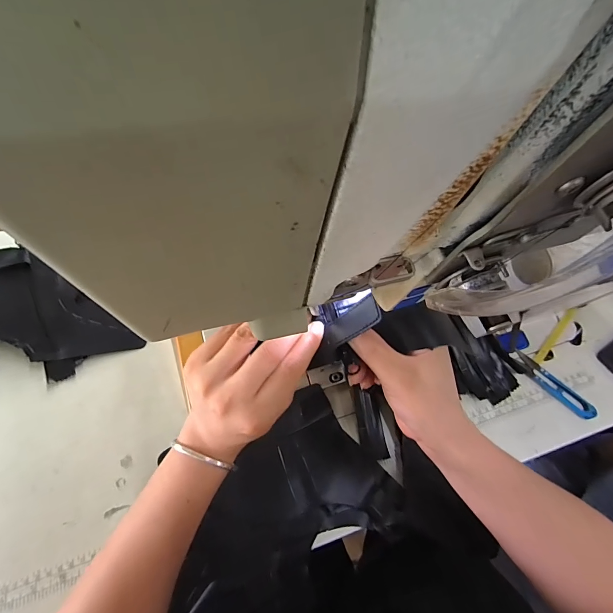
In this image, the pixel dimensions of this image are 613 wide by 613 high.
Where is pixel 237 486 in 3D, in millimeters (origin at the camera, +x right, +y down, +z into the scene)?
(-74, 194, 362)

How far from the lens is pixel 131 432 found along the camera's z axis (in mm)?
394

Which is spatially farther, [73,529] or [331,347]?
[73,529]

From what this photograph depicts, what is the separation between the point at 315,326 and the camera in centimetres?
25.9

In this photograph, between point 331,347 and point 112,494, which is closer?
point 331,347

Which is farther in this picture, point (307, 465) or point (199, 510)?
point (307, 465)

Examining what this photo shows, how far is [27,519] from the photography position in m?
0.346

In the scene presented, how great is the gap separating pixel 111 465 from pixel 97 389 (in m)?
0.095

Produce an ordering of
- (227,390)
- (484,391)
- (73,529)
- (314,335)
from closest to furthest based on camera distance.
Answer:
(227,390) < (314,335) < (73,529) < (484,391)

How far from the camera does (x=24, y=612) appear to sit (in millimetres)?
311

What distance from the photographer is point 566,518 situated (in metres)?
0.269

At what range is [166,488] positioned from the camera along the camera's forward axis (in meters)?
0.264

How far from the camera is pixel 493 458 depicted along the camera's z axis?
0.269 meters

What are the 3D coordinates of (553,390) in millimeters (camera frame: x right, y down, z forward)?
(327, 112, 447)

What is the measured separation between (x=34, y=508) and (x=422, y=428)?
1.318ft

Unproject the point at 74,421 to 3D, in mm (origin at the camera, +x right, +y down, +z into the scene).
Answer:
(-274, 136, 399)

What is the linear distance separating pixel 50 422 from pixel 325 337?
0.364 m

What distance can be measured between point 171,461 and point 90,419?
0.194 meters

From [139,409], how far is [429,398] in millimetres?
337

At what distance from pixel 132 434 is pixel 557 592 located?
0.435m

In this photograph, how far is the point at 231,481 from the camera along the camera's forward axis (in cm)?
36.3

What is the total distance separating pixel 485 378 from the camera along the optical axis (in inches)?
17.19

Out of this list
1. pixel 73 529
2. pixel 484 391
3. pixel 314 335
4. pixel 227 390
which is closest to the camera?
pixel 227 390
